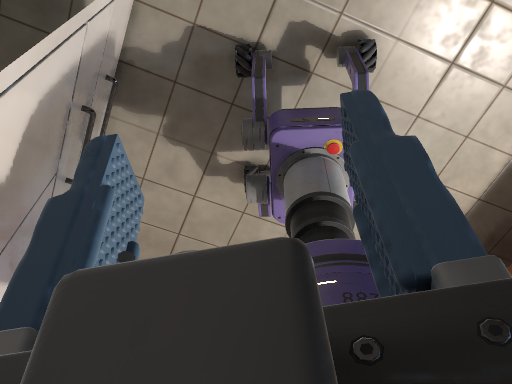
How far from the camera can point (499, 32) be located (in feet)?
4.77

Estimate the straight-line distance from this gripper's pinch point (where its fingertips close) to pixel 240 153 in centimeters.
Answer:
154.8

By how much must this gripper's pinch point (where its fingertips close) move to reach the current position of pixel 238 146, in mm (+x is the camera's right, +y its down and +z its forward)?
(-55, -146, 1527)

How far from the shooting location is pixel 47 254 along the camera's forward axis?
109 millimetres

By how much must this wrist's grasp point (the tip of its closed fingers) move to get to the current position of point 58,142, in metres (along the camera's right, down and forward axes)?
(-0.434, -0.096, 0.909)

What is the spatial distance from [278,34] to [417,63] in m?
0.45

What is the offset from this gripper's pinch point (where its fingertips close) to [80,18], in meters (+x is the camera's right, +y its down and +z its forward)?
(-0.322, -0.311, 0.738)

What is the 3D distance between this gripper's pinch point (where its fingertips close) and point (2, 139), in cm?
66.3

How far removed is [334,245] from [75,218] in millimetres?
703

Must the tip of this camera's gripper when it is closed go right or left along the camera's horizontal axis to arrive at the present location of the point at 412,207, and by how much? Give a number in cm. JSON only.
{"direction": "right", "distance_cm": 4.0}

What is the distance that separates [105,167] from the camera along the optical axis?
0.14m

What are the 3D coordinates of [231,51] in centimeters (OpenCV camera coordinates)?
(-7.7, -44.0, 149.8)

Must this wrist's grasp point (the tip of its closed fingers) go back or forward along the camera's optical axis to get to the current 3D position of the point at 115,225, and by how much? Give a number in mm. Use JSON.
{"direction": "back", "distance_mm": 23}

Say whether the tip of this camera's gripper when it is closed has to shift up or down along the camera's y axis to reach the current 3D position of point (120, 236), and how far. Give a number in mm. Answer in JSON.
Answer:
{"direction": "down", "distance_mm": 27}

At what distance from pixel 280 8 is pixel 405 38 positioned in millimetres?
396

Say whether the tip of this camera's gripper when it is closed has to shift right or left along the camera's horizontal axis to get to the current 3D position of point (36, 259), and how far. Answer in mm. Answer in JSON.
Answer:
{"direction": "left", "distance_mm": 43}

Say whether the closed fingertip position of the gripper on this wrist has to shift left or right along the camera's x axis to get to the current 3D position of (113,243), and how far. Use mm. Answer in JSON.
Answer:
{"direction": "left", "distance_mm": 33}

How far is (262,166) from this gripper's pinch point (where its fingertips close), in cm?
157.3

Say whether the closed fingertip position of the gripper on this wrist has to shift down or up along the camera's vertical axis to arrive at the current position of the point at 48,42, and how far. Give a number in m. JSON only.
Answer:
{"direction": "up", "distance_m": 0.224}

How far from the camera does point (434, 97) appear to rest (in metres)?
1.57
